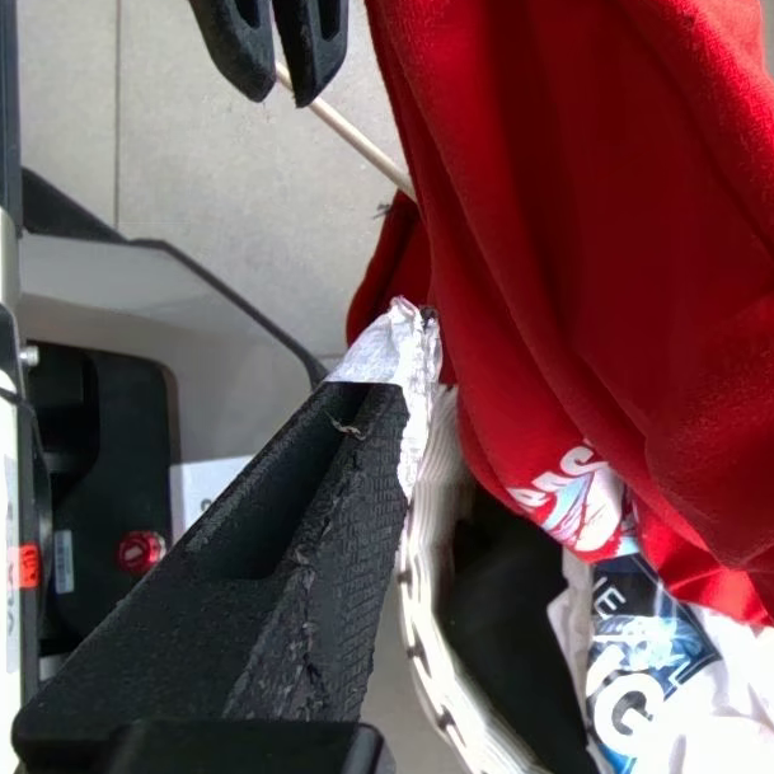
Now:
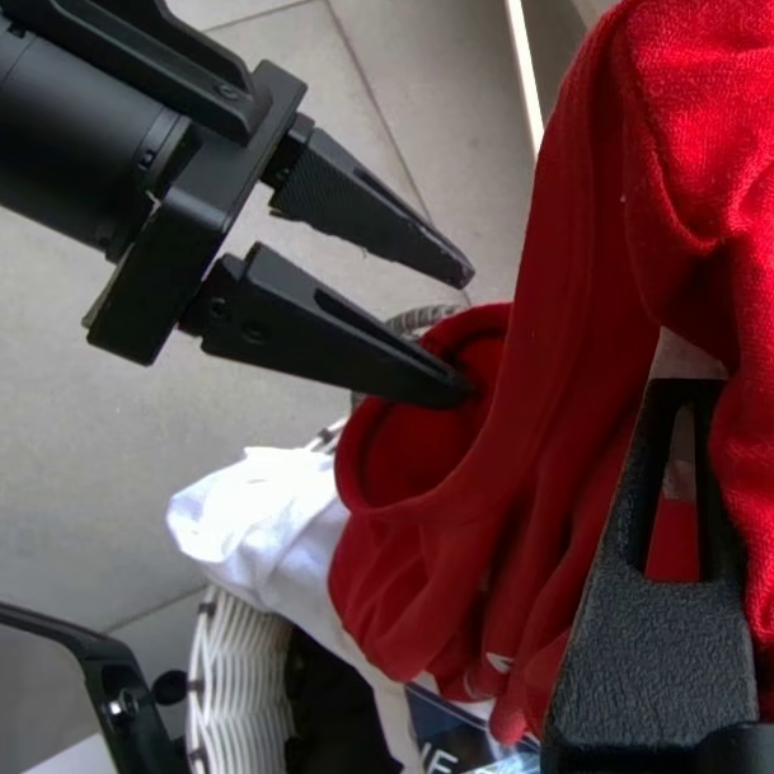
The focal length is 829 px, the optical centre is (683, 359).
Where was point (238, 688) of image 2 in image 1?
[440, 461]
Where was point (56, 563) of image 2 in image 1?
[273, 283]
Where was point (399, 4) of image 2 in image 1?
out of view
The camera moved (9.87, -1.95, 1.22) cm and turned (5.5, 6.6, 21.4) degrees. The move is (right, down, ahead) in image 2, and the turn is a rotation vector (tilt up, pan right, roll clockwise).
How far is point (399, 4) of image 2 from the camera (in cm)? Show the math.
In image 1: out of view, so can't triangulate
Depth ~ 102.2 cm
